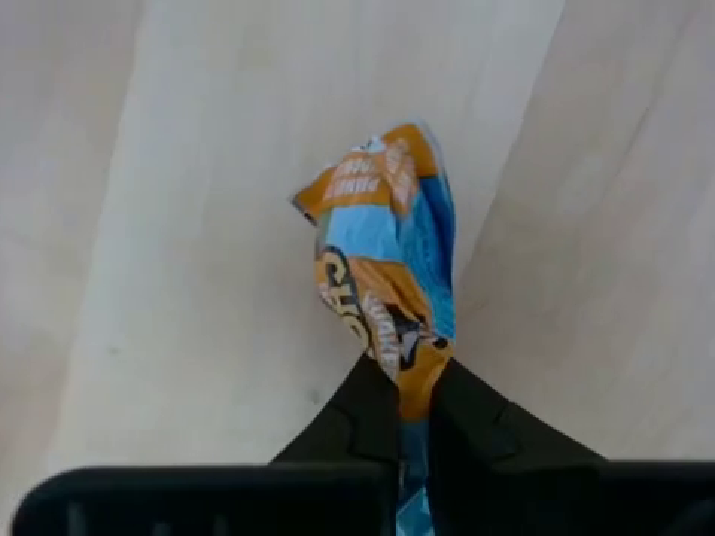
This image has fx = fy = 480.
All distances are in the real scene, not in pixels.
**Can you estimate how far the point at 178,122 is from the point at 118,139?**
1.6 centimetres

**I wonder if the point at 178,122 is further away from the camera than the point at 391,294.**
yep

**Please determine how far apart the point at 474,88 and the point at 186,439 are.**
12.2 centimetres

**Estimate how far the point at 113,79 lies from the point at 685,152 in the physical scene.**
14.2 centimetres

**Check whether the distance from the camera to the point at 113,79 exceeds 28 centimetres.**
nope

